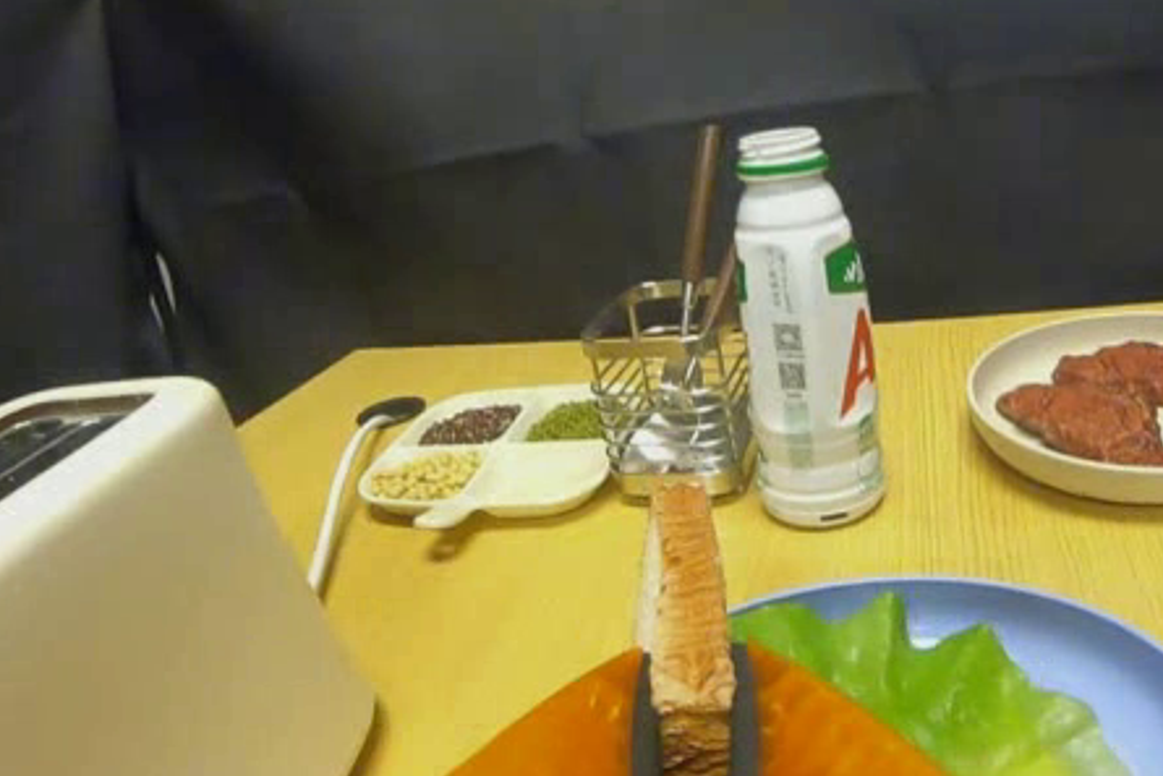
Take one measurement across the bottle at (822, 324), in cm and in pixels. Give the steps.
Real span: about 5.5 cm
Endpoints: (746, 332), (870, 320)
Apparent span = sqrt((870 - 746)^2 + (332 - 320)^2) = 125 px
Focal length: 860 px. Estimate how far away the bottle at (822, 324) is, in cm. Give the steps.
Distance from the camera = focal length * real span / apparent span = 860 * 5.5 / 125 = 37.8 cm
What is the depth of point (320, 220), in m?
0.817
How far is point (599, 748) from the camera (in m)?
0.105
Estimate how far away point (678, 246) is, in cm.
75.1
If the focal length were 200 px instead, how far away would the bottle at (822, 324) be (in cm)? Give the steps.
Distance from the camera = focal length * real span / apparent span = 200 * 5.5 / 125 = 8.8 cm
